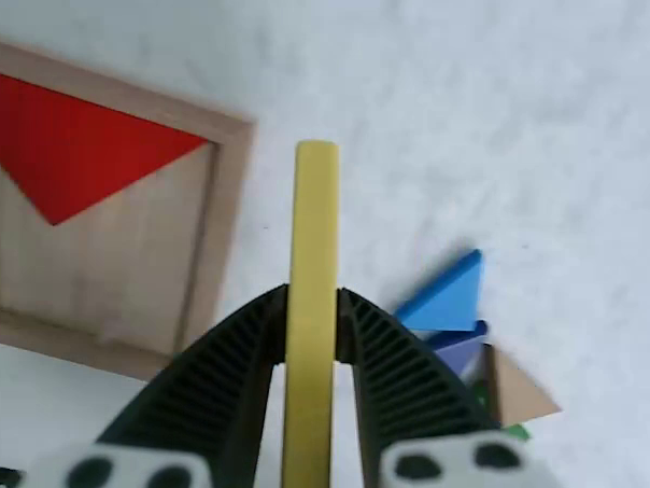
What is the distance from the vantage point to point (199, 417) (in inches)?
3.45

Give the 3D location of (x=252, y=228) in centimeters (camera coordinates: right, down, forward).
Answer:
(-2.7, -0.6, 18.2)

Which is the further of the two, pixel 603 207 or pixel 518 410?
pixel 518 410

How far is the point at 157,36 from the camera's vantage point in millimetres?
161

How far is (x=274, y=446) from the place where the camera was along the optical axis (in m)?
0.22

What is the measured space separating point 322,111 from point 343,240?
4.7 centimetres

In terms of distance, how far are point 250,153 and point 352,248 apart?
5.1 cm

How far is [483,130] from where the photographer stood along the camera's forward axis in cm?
16.4

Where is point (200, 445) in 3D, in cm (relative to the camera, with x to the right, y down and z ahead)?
(-2.1, 3.4, 8.3)

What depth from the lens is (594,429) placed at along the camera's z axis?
0.675 feet

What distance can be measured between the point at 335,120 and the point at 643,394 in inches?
6.67

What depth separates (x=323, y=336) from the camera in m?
0.11

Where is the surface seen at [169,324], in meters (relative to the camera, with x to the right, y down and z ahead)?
(-0.063, 0.033, 0.200)

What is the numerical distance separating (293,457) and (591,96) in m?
0.14

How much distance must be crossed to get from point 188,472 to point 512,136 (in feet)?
0.47

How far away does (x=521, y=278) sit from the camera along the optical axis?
0.599 ft

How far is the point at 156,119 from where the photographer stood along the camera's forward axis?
0.16 metres

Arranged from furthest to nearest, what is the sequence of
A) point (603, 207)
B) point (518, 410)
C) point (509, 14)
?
point (518, 410)
point (603, 207)
point (509, 14)

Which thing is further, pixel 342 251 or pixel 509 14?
pixel 342 251

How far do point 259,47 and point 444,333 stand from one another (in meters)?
0.13

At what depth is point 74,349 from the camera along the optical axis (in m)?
0.20

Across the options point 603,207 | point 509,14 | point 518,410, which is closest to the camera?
point 509,14

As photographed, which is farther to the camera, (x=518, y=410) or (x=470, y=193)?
(x=518, y=410)
